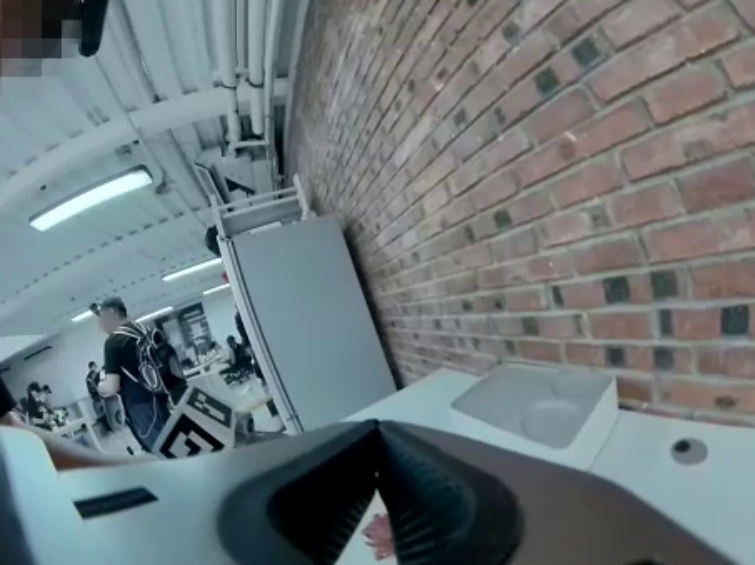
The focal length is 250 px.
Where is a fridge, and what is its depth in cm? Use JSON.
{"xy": [300, 299], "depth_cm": 108.2}
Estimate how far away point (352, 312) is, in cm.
117.3
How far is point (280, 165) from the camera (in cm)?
232.3
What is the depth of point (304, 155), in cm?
160.8
